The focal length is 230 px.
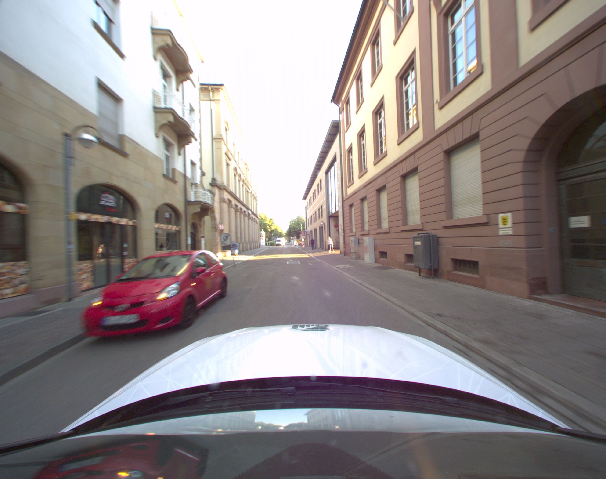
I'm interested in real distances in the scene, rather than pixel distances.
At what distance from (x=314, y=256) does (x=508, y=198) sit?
1663 cm

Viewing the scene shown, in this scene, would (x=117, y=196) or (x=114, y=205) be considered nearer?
(x=114, y=205)

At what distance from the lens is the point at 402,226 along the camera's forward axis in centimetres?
975

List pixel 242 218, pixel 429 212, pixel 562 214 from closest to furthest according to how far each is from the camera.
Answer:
1. pixel 562 214
2. pixel 429 212
3. pixel 242 218

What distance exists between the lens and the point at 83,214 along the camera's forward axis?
728 cm

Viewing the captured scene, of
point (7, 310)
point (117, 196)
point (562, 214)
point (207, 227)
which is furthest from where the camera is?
point (207, 227)

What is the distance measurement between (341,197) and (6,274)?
1851 centimetres

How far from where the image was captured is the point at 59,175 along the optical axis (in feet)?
20.8

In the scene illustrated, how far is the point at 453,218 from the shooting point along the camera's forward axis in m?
6.77

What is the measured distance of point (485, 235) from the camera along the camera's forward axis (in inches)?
227

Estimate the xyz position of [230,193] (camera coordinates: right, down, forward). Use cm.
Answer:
(-885, -505, 2617)

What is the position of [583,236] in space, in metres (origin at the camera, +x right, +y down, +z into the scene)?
(6.41, -0.03, 5.26)

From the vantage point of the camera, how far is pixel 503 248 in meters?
5.26

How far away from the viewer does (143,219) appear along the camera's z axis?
396 inches

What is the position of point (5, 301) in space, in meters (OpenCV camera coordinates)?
(-6.75, 1.40, 5.06)

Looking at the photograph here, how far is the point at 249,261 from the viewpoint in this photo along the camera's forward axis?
18.8m

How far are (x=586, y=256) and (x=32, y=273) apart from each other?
12.4 m

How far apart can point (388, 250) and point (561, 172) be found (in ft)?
22.5

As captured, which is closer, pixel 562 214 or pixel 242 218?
pixel 562 214

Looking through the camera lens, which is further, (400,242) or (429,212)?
(400,242)

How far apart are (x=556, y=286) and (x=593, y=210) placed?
1623mm

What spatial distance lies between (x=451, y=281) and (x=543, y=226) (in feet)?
8.47

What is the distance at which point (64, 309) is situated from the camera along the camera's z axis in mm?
5581
